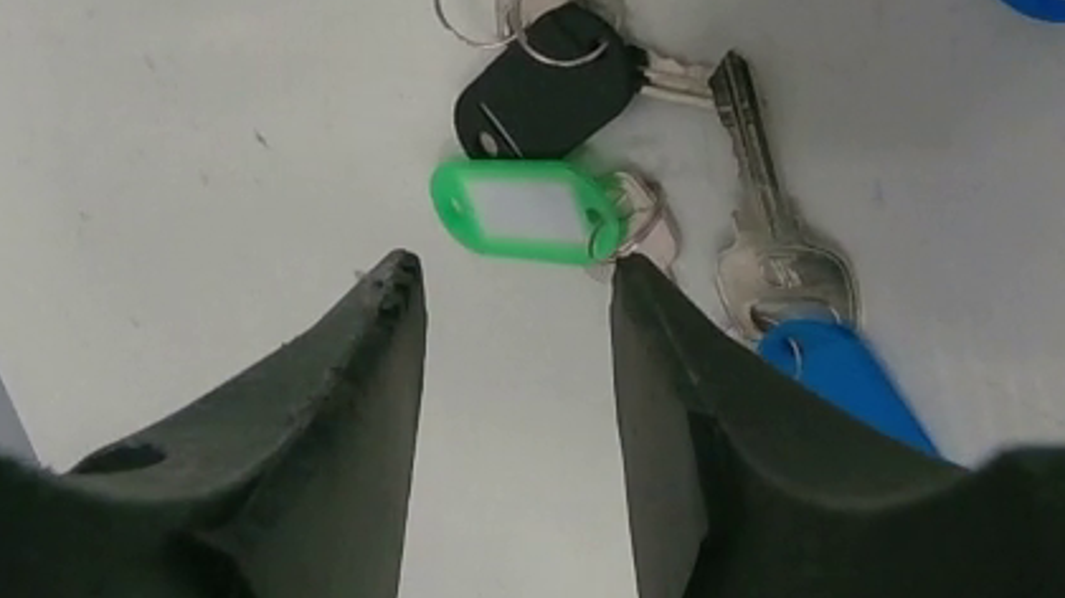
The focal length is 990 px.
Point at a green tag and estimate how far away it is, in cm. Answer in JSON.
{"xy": [505, 209], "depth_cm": 19.8}
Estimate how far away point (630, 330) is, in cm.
12.5
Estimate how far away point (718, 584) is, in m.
0.070
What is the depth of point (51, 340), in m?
0.404
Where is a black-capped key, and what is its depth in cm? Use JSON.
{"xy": [528, 107], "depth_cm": 18.3}
